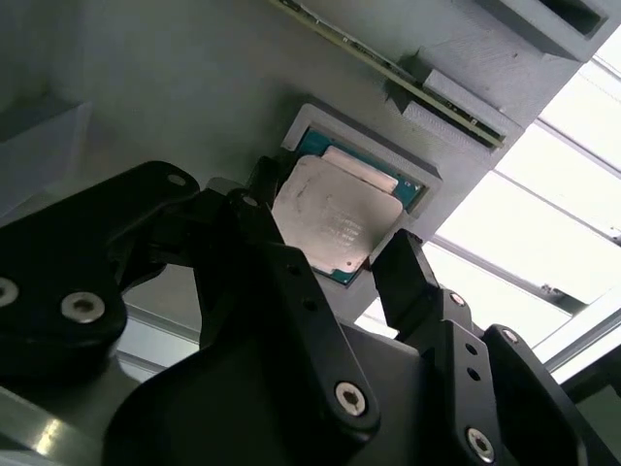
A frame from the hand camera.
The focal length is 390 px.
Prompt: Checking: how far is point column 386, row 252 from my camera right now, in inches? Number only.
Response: 5.9

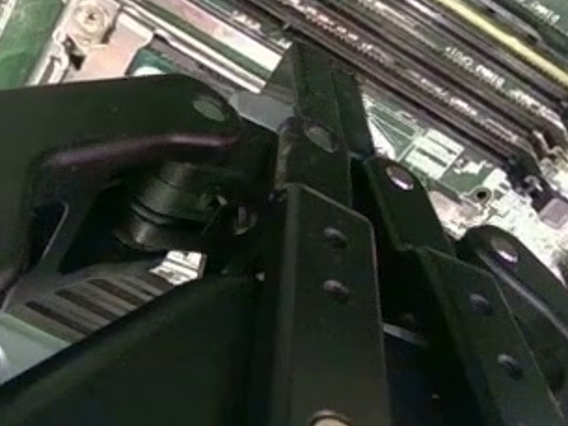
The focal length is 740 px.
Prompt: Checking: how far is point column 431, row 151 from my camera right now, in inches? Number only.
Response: 7.9

